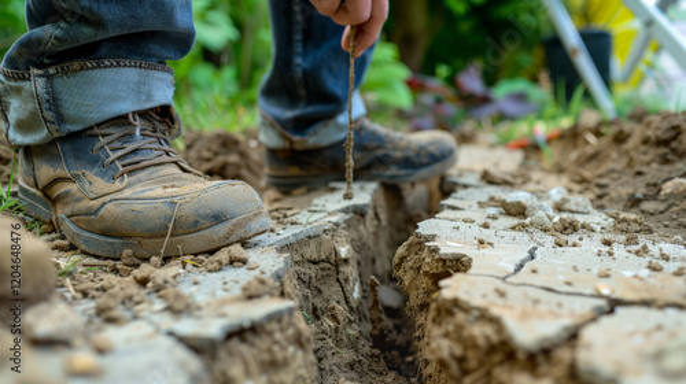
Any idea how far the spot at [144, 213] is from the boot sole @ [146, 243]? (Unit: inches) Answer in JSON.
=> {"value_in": 1.3}
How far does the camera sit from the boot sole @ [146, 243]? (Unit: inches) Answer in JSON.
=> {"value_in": 25.5}
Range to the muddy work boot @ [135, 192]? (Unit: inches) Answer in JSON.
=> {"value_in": 25.9}
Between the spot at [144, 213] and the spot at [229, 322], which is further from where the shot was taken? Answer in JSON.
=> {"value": "spot at [144, 213]"}
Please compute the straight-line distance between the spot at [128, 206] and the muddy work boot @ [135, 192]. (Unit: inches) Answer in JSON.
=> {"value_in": 0.7}
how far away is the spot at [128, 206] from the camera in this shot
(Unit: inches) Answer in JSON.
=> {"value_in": 25.5}
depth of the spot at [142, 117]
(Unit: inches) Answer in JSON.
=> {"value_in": 28.3}
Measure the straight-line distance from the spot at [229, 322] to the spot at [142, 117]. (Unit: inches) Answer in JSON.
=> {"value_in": 12.7}
